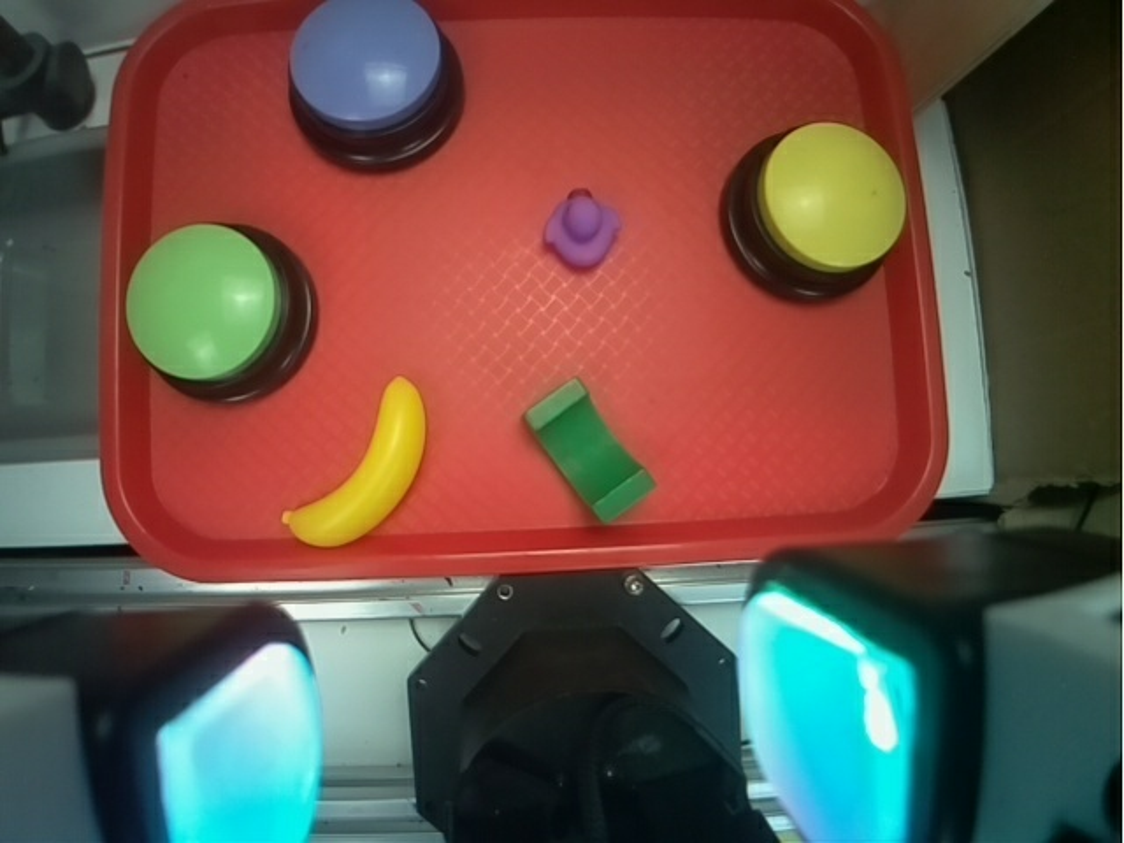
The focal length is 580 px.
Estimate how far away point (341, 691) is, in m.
0.280
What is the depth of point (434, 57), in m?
0.268
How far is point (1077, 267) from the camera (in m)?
0.243
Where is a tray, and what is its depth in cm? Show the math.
Position in the image: (782, 422)
Opposite edges: (102, 290), (933, 290)
Size in pixels = 933 − 102 = 831 px
Physical size ≈ 41.0 cm
Distance from the camera = focal length × physical size ÷ size in pixels = 580 × 41.0 ÷ 831 = 28.6 cm
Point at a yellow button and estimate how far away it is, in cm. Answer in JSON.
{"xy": [833, 192], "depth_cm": 25.5}
